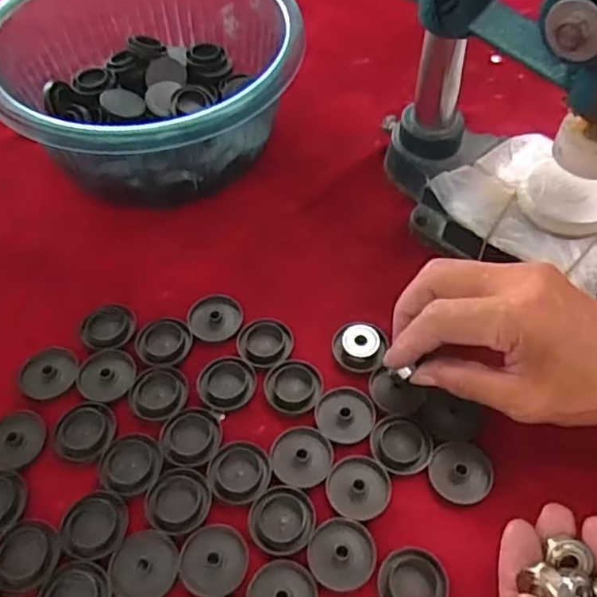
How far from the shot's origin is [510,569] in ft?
0.867

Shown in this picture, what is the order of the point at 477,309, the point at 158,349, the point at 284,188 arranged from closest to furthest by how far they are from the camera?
the point at 477,309
the point at 158,349
the point at 284,188

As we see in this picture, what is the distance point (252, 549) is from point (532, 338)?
16.9 cm

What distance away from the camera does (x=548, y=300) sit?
277 mm

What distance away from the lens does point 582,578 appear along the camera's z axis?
0.855 feet

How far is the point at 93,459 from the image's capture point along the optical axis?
330 millimetres

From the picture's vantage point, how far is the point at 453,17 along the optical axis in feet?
1.096

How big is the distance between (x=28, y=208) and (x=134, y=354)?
0.149 meters

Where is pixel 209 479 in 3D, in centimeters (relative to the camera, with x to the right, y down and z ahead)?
(-4.6, 9.4, 32.2)

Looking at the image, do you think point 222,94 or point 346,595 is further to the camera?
point 222,94

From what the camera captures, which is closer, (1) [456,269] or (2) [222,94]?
(1) [456,269]

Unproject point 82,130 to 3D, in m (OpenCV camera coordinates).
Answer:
(-0.125, -0.097, 0.359)

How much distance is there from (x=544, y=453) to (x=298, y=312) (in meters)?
0.164

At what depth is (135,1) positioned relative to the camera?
1.601 ft

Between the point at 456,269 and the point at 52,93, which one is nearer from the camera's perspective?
the point at 456,269

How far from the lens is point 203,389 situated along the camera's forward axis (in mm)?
353

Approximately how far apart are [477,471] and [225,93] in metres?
0.335

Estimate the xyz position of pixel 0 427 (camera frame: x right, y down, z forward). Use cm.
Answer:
(-16.4, 7.1, 34.2)

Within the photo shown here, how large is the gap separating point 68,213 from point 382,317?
230 millimetres

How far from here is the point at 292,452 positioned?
330 mm

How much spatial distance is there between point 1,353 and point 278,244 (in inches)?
7.30

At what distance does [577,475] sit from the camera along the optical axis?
32.1 cm

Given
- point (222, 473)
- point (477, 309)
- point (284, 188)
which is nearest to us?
point (477, 309)
